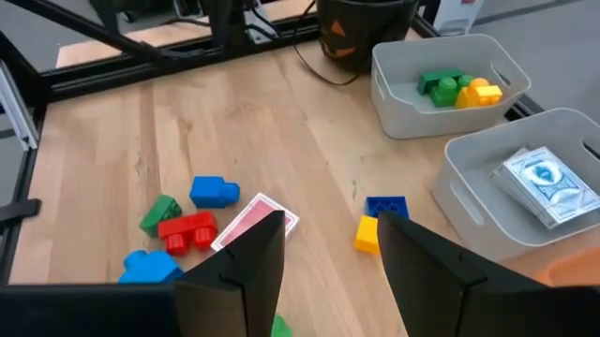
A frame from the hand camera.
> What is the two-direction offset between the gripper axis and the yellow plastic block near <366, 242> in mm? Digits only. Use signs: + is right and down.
62, 141
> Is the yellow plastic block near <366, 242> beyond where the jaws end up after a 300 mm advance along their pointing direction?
Nope.
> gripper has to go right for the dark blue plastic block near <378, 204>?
Yep.
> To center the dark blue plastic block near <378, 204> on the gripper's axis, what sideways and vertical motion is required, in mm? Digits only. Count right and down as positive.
83, 114
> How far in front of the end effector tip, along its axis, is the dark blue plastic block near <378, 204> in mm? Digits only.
238
